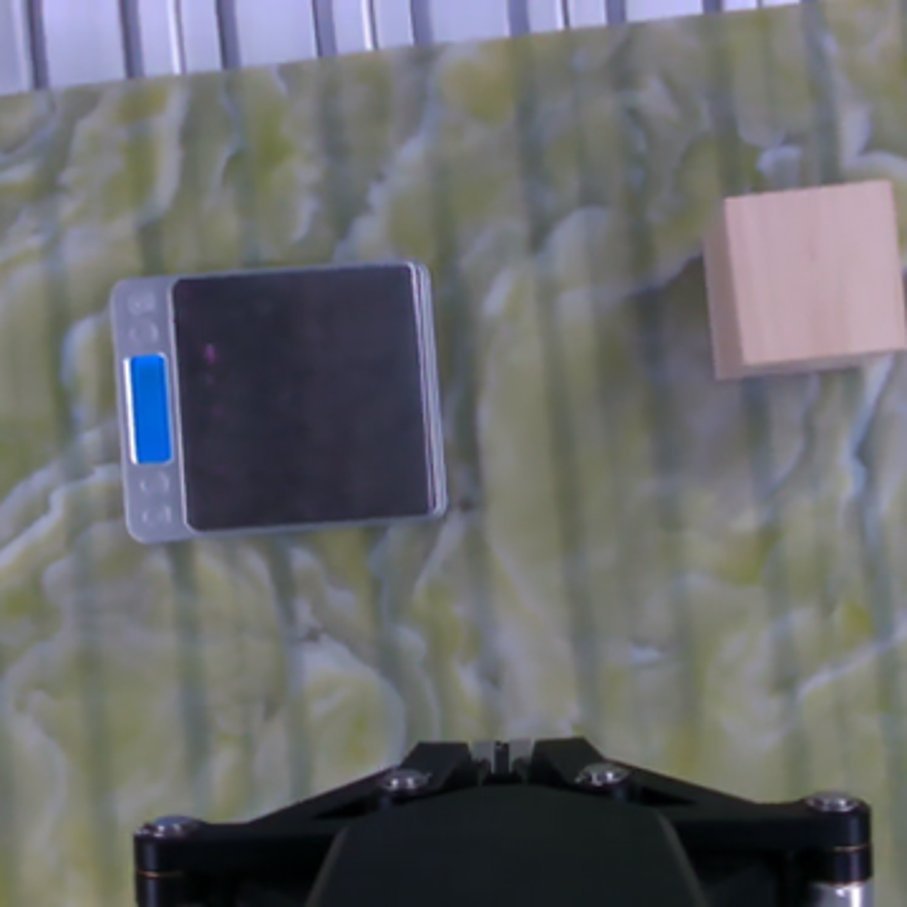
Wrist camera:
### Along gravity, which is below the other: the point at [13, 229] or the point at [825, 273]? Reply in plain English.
It's the point at [13, 229].

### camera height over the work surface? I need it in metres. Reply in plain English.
It's 0.463 metres up.

